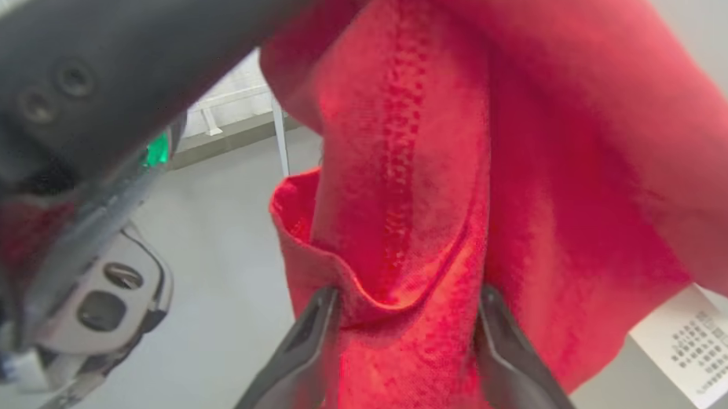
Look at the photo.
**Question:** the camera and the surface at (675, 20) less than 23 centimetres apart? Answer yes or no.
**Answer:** no

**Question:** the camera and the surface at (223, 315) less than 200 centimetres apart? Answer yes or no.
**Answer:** yes

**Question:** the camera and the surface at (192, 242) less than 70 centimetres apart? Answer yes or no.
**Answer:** no

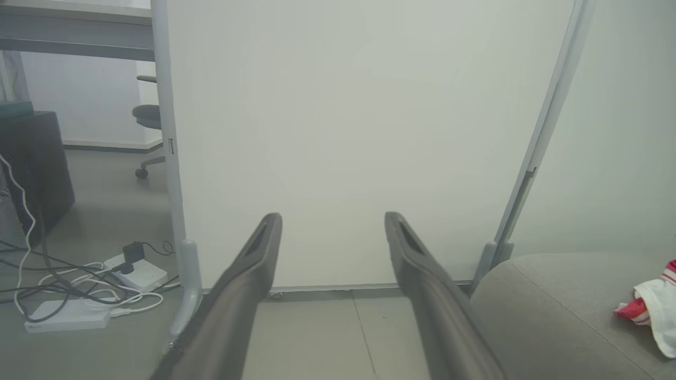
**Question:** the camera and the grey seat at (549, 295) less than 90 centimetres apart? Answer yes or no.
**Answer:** yes

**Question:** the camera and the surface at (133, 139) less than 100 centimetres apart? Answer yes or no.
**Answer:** no

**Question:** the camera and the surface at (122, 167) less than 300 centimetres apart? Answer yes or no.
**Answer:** yes

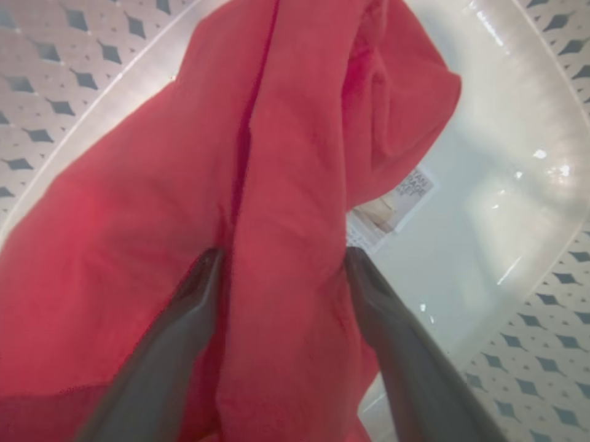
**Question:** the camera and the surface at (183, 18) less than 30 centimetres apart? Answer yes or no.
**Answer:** yes

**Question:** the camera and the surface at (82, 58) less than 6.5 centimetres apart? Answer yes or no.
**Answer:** no

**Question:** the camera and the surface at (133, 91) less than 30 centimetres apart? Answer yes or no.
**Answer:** yes

